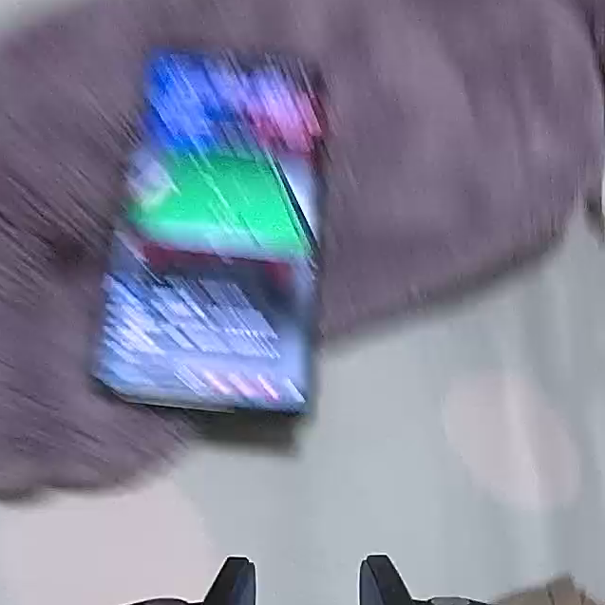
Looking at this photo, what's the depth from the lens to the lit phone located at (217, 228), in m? 0.255 meters.
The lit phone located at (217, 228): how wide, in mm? 75 millimeters.
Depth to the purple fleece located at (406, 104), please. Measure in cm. 30.6 centimeters.
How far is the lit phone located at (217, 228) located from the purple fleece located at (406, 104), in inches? 4.7 inches.
